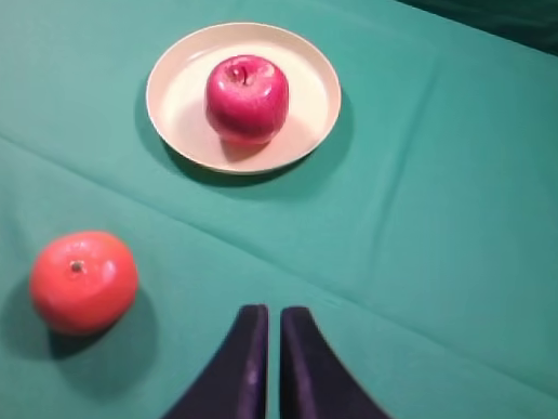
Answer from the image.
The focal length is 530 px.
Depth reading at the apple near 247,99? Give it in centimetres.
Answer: The apple near 247,99 has a depth from the camera of 43.8 cm.
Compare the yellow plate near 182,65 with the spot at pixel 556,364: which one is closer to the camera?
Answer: In the depth comparison of the yellow plate near 182,65 and the spot at pixel 556,364, the closer one is the spot at pixel 556,364.
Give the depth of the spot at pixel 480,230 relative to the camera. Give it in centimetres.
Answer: The distance from the camera to the spot at pixel 480,230 is 46.6 cm.
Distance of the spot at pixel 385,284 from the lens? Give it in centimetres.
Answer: The spot at pixel 385,284 lies at roughly 43.8 cm from the camera.
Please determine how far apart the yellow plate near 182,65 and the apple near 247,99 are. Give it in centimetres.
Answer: Measured in 3D, the distance from the yellow plate near 182,65 to the apple near 247,99 is 12.9 cm.
